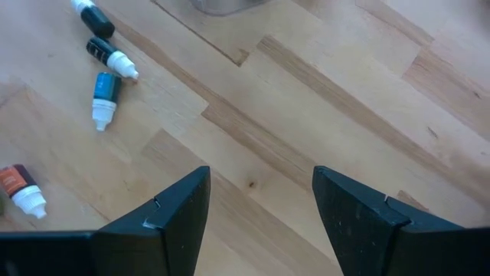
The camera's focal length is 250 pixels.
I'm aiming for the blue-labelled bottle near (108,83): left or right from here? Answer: Left, no doubt.
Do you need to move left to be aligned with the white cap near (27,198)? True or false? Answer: true
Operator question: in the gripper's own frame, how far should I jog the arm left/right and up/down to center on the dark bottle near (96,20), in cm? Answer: It's 14.1 cm left and 7.6 cm up.
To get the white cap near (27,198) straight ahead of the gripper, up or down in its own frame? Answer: Shift down.
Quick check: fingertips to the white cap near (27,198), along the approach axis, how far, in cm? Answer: 6.8 cm ahead.
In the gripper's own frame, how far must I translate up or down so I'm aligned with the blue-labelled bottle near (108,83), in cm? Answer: Shift 2.5 cm up.
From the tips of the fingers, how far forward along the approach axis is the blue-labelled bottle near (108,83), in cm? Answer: 11.4 cm forward.
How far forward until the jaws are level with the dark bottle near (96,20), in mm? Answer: Something like 142 mm.
